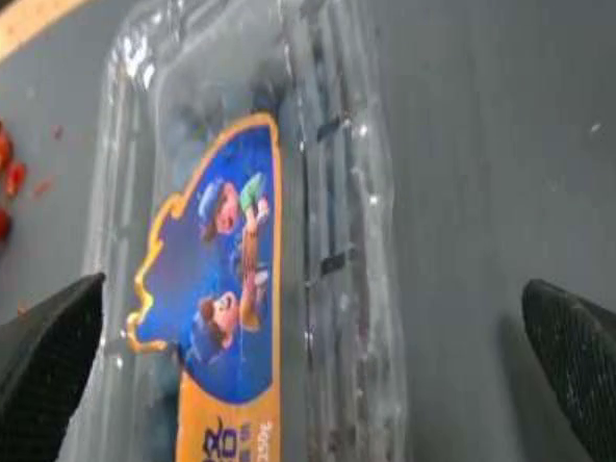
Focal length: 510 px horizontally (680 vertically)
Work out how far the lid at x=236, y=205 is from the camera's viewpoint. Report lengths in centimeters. 17.3
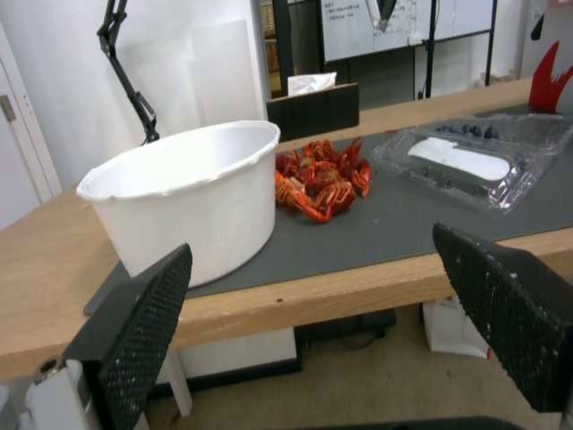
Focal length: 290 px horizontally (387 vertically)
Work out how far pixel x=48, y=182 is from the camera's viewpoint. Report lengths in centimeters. 75.0
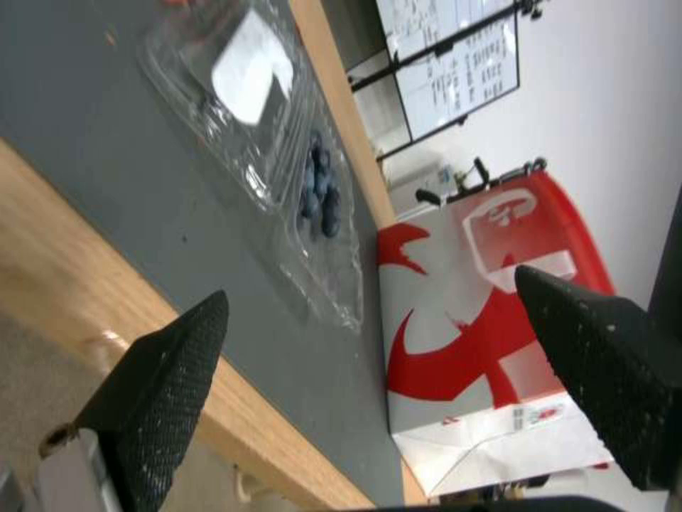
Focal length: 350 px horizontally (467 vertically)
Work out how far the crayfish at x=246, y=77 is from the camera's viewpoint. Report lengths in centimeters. 23.0
